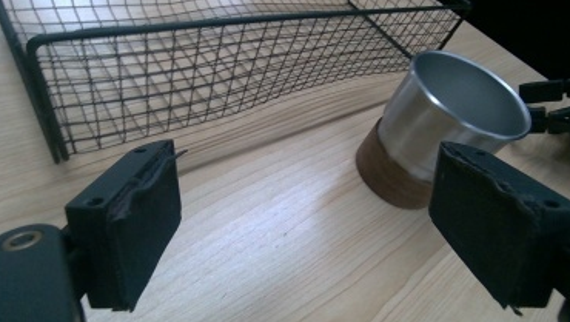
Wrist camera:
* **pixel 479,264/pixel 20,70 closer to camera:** pixel 479,264
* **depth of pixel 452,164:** 9.4 centimetres
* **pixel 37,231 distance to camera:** 6.7 centimetres
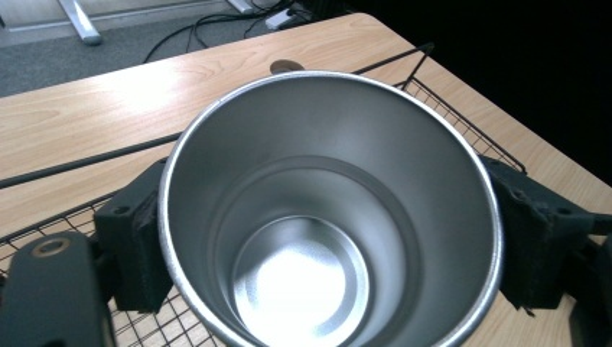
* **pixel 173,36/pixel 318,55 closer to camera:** pixel 318,55
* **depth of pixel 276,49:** 44.9 centimetres
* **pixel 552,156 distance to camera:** 42.7 centimetres
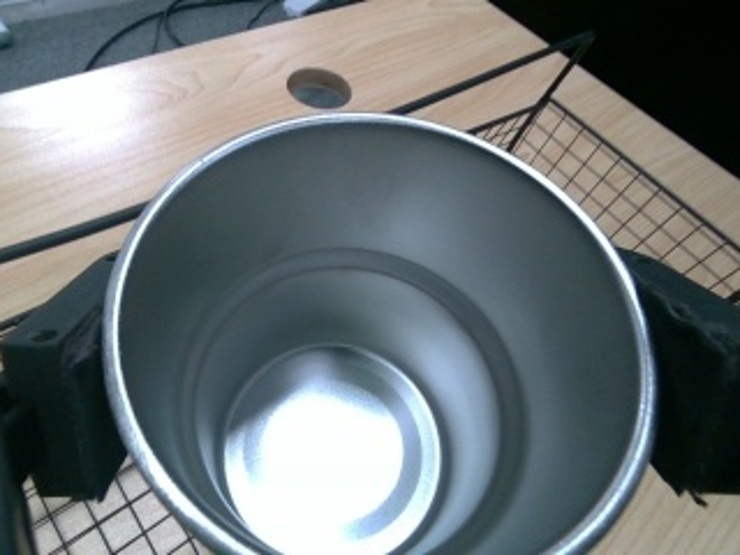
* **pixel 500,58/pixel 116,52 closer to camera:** pixel 500,58
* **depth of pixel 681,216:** 38.4 centimetres
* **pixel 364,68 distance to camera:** 40.7 centimetres
